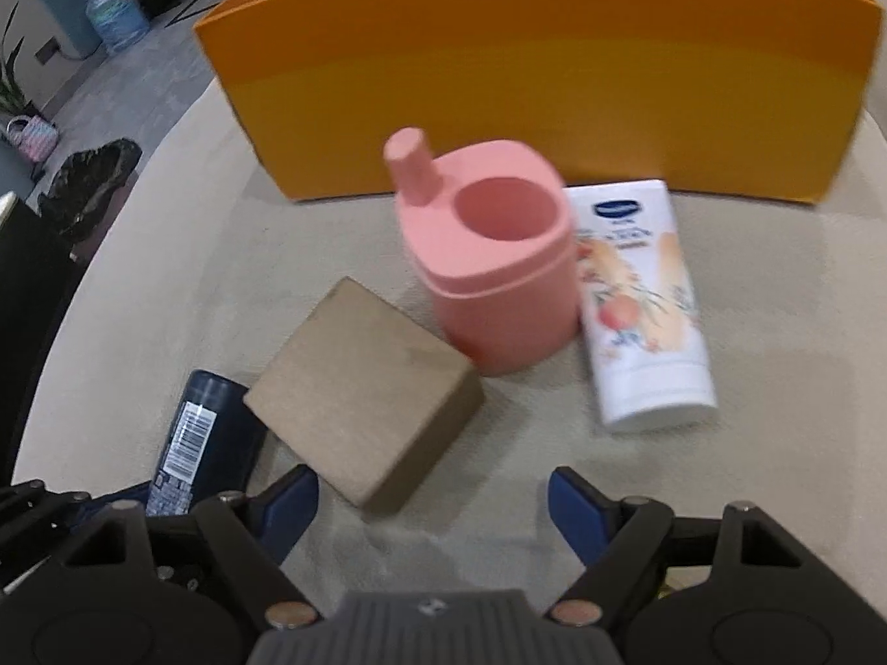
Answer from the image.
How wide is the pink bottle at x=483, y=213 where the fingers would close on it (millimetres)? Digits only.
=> 46
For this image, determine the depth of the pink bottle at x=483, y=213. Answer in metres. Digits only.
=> 0.145
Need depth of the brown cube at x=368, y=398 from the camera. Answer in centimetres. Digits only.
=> 14.7
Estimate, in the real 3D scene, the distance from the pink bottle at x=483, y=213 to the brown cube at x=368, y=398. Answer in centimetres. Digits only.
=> 6.6
